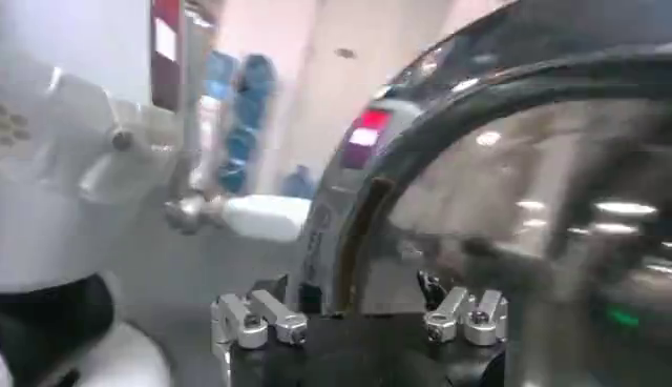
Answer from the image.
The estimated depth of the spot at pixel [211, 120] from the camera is 1.83 m.
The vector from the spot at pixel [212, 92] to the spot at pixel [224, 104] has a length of 0.09 m.
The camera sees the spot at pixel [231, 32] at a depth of 1.83 m.
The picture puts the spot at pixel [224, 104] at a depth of 1.83 m.
